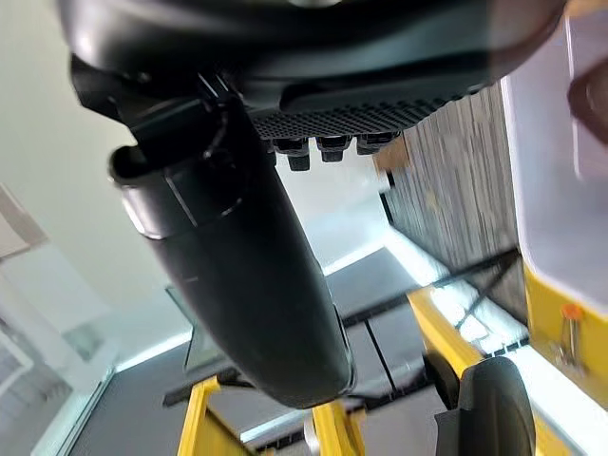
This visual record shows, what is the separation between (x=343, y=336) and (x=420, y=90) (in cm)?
7.4

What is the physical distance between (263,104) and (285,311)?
0.050m

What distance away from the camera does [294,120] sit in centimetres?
8.0

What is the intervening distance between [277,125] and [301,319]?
5.7 centimetres

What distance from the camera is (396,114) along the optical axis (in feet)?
0.257

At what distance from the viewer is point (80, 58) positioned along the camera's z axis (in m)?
0.051

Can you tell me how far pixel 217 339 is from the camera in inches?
3.09

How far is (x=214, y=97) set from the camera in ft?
0.186

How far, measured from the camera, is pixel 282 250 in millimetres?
69

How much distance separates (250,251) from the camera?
0.065 m

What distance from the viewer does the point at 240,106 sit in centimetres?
6.0

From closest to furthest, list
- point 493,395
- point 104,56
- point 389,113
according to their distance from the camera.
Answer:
point 104,56, point 389,113, point 493,395

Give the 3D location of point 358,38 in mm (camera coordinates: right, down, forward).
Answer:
(9, -34, 49)

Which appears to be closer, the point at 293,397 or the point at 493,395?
the point at 293,397

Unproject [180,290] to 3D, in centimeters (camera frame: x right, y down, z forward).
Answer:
(-3.1, 1.4, 7.2)

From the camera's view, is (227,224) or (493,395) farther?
(493,395)

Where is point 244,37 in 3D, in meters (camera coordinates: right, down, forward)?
(-0.010, -0.033, 0.048)

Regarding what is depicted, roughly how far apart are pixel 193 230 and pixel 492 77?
0.070 metres

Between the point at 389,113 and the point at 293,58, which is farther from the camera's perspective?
the point at 389,113

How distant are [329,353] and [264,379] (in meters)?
0.021

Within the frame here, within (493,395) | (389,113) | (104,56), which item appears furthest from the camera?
(493,395)

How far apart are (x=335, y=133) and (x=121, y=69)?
0.065 meters

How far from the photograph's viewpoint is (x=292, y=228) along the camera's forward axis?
7.2cm
